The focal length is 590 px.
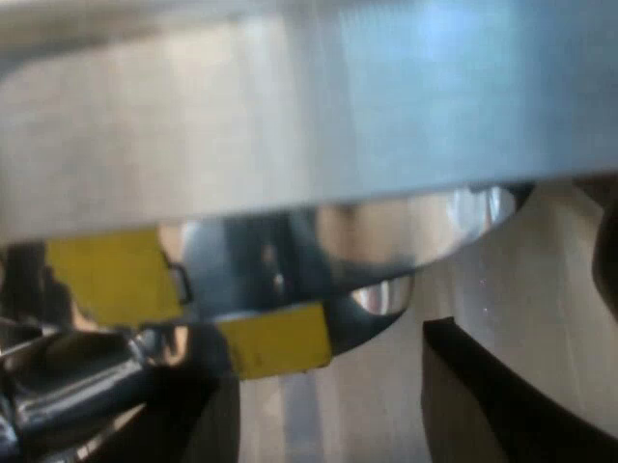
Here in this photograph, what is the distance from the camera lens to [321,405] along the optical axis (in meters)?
0.181

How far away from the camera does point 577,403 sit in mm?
180

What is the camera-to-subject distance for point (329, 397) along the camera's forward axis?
180mm

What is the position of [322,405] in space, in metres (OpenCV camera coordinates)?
(0.001, 0.050, 0.181)

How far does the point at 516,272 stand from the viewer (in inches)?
6.79

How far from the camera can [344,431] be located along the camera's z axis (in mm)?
183

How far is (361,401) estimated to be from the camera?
0.181 m

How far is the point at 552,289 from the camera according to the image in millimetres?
174

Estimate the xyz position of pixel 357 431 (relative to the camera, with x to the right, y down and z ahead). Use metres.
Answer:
(0.012, 0.059, 0.183)

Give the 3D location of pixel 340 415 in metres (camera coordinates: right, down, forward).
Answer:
(0.007, 0.053, 0.182)

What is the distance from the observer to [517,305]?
17.4 cm

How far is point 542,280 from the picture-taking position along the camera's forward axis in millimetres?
173
